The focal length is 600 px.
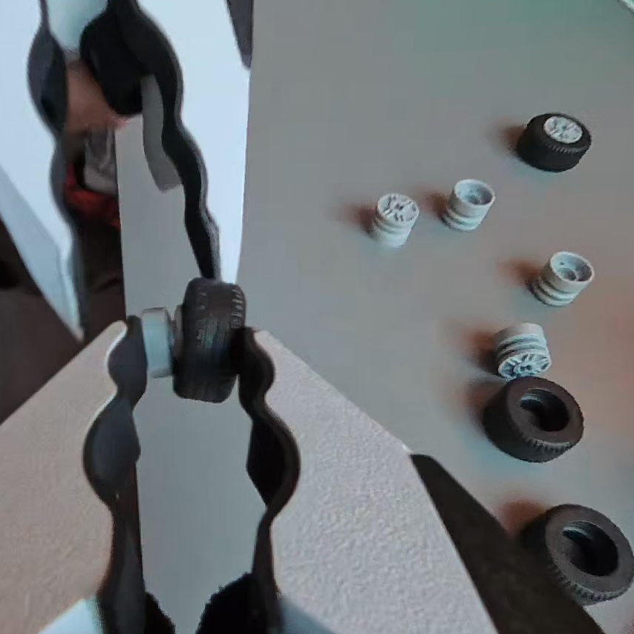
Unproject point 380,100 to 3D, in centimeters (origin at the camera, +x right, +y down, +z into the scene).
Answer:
(2.8, -11.0, 34.9)

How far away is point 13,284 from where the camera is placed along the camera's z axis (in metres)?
1.047

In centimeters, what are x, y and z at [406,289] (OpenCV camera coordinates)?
(3.4, -0.8, 26.8)

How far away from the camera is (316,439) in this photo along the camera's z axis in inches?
3.83

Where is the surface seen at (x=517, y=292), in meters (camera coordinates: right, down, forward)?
(0.081, -0.007, 0.281)

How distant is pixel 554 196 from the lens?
0.327 m

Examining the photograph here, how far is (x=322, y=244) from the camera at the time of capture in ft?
0.901

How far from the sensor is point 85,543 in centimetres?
7.1

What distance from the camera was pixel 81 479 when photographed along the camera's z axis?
0.266ft

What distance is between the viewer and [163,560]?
0.173 metres

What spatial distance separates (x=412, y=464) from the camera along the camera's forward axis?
9.4 centimetres

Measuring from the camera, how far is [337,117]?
13.13 inches
